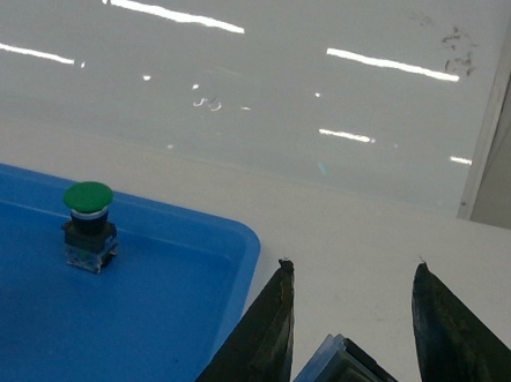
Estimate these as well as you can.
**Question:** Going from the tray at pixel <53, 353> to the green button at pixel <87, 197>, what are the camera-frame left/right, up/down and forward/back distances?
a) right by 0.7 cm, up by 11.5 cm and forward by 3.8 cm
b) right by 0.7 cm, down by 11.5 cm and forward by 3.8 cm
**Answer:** a

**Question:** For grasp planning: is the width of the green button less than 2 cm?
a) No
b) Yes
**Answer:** a

